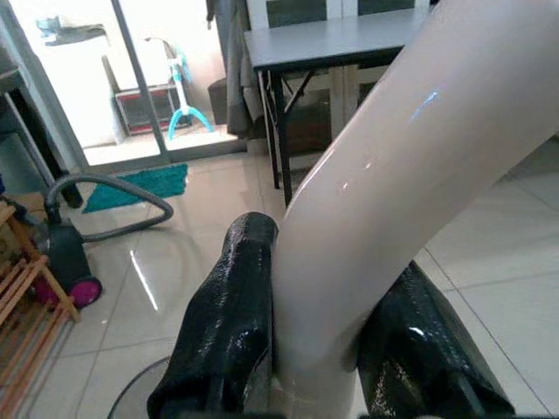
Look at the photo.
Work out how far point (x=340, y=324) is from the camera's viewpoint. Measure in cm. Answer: 6.3
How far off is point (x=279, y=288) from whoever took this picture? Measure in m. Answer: 0.065
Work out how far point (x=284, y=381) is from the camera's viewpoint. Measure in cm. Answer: 7.3
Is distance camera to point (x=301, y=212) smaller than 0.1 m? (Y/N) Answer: Y
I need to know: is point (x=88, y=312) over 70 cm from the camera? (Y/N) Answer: Y
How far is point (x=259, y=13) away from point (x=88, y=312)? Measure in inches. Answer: 45.8
